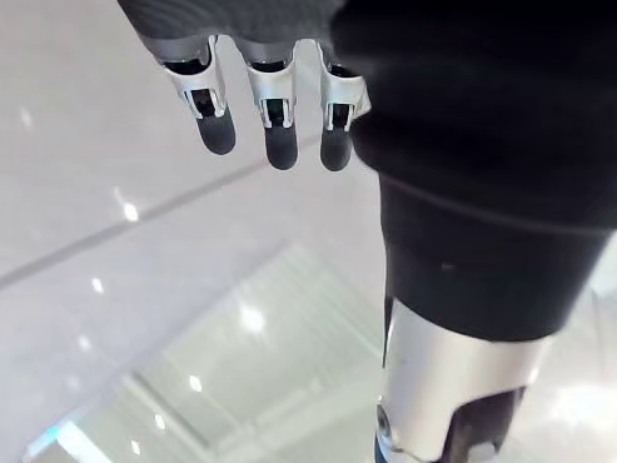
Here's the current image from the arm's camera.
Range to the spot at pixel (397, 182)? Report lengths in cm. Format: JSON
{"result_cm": 6.1}

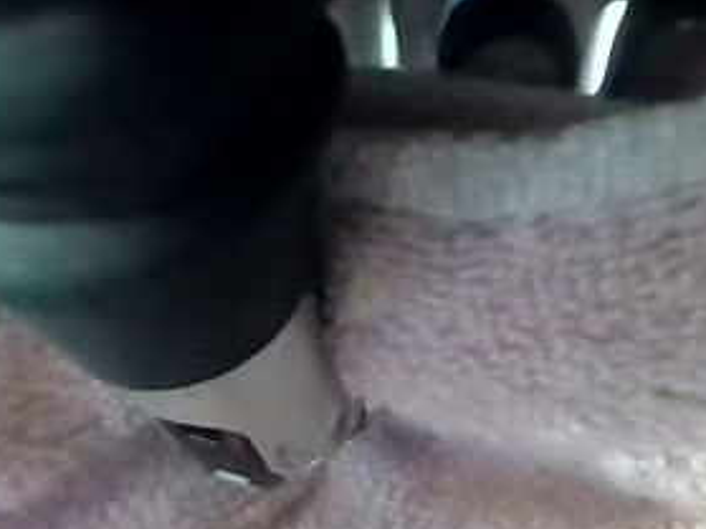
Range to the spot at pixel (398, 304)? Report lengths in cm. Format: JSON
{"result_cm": 7.7}

